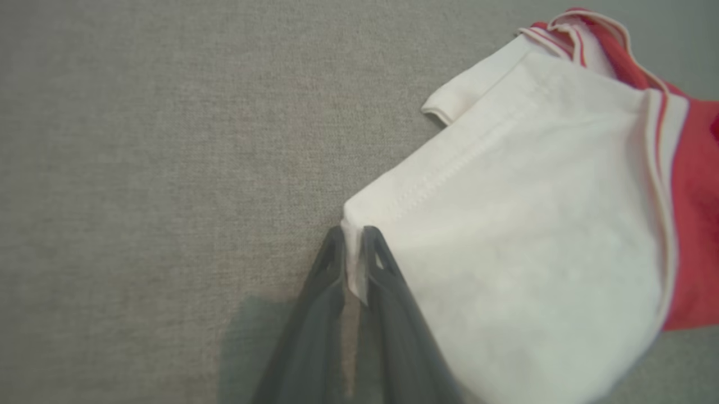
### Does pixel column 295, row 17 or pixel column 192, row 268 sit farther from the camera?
Pixel column 295, row 17.

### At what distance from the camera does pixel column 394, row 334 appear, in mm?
Approx. 63 mm.

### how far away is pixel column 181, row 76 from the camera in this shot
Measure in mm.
Approx. 110 mm.

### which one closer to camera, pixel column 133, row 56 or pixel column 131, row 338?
Pixel column 131, row 338.

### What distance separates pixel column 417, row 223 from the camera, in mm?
Approx. 106 mm.

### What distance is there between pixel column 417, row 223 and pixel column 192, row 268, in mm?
Approx. 79 mm.

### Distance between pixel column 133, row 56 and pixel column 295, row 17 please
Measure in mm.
Approx. 77 mm.

